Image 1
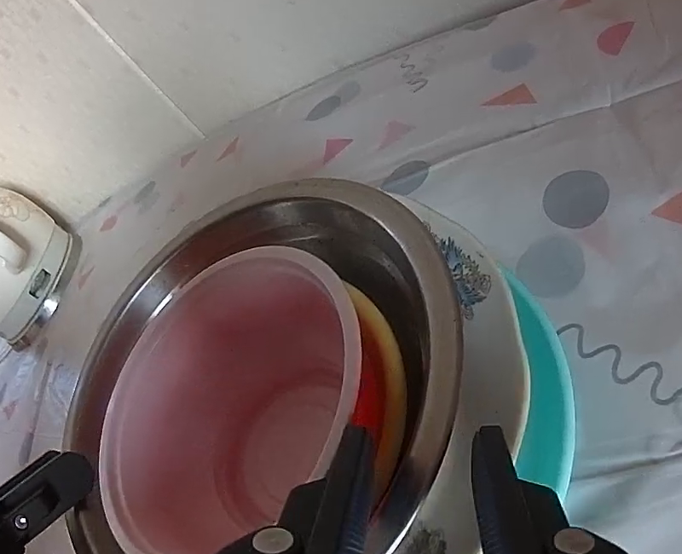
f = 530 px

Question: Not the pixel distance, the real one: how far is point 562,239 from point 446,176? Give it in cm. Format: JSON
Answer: {"answer_cm": 8.1}

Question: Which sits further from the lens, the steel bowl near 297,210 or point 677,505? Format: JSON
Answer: {"answer": "steel bowl near 297,210"}

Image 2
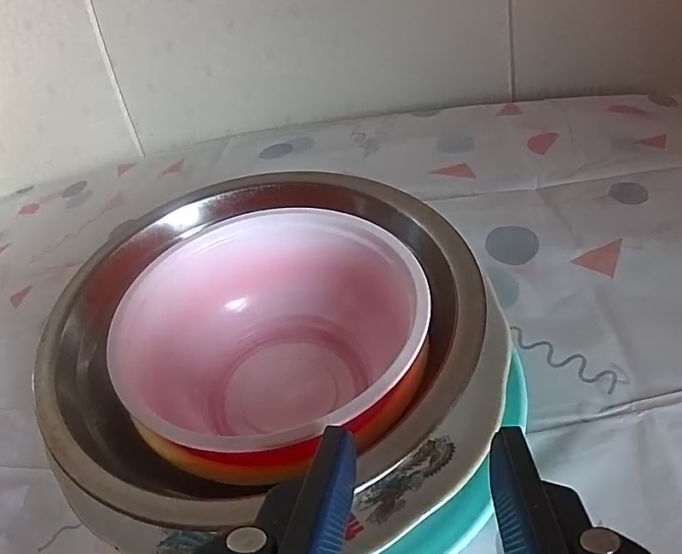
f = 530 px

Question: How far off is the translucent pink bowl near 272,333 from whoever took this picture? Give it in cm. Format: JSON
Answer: {"answer_cm": 23.0}

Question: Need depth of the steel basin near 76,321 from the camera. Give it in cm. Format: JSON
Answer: {"answer_cm": 19.9}

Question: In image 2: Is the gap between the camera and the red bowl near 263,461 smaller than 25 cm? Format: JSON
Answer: {"answer": true}

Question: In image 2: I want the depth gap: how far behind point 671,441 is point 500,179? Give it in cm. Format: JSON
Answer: {"answer_cm": 17.0}

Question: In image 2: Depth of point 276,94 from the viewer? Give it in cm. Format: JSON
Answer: {"answer_cm": 49.4}

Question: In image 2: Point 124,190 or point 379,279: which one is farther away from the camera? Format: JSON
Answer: {"answer": "point 124,190"}

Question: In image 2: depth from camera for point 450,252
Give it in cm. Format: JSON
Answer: {"answer_cm": 19.5}

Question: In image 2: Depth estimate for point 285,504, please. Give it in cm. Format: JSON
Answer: {"answer_cm": 9.2}

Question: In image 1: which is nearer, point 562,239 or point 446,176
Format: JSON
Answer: {"answer": "point 562,239"}

